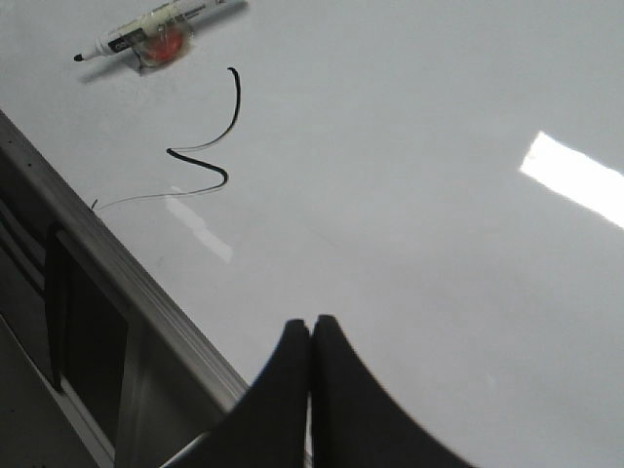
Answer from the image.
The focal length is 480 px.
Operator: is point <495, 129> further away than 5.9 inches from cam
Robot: yep
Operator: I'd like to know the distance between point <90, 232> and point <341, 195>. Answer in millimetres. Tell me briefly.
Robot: Between point <90, 232> and point <341, 195>, the distance is 173 millimetres.
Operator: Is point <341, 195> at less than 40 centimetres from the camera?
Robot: yep
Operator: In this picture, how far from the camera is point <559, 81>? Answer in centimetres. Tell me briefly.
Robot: The depth of point <559, 81> is 26.8 centimetres.
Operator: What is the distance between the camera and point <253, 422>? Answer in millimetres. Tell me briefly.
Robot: Point <253, 422> sits 71 millimetres from the camera.
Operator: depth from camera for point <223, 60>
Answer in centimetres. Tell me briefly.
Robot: The distance between the lens and point <223, 60> is 34.4 centimetres.
